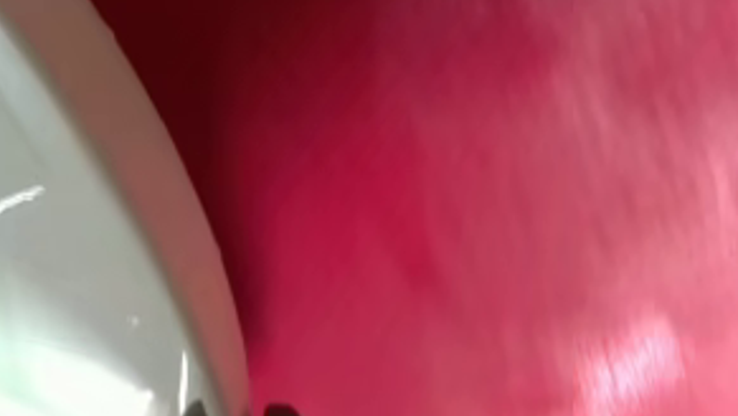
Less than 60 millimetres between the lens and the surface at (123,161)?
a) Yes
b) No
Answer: b
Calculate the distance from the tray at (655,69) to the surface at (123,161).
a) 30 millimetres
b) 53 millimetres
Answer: b
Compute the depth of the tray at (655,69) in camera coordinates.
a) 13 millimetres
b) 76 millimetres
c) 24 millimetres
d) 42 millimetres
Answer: b
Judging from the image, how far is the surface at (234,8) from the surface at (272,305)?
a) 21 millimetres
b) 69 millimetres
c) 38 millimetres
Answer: c
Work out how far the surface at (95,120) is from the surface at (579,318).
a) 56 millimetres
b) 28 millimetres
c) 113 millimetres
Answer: a
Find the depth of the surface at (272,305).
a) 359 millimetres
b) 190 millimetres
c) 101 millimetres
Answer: c
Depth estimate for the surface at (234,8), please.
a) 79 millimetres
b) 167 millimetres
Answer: a
